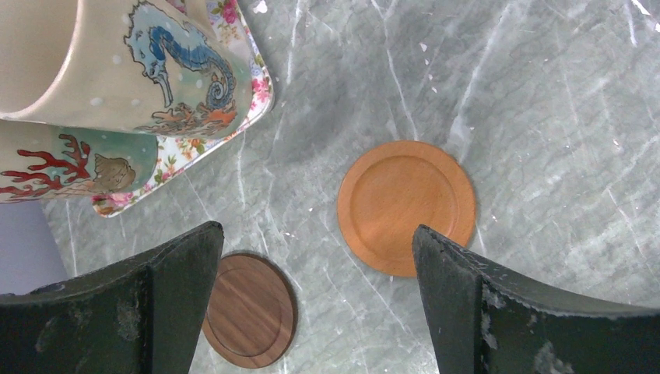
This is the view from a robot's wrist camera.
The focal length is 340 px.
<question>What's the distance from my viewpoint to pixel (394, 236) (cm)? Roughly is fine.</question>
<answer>~22 centimeters</answer>
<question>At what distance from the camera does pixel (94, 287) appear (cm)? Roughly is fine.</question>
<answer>~8 centimeters</answer>
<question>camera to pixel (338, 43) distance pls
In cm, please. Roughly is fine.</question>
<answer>~25 centimeters</answer>
